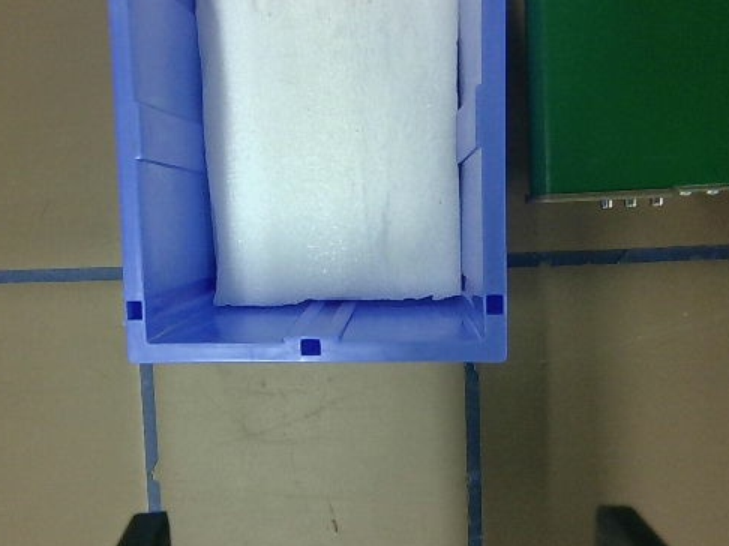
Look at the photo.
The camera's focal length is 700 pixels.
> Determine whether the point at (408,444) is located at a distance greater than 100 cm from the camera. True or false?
False
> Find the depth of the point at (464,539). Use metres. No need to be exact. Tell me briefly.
The z-distance from the camera to the point at (464,539) is 0.51 m.
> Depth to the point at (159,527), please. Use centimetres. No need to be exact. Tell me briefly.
Relative to the camera, the point at (159,527) sits at a depth of 14 cm.
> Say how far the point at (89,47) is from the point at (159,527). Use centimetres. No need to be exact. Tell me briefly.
Straight-line distance, the point at (89,47) to the point at (159,527): 44 cm.
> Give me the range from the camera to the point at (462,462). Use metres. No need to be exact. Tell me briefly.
The point at (462,462) is at a depth of 0.51 m.
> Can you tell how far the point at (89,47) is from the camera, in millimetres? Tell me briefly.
The point at (89,47) has a depth from the camera of 493 mm.
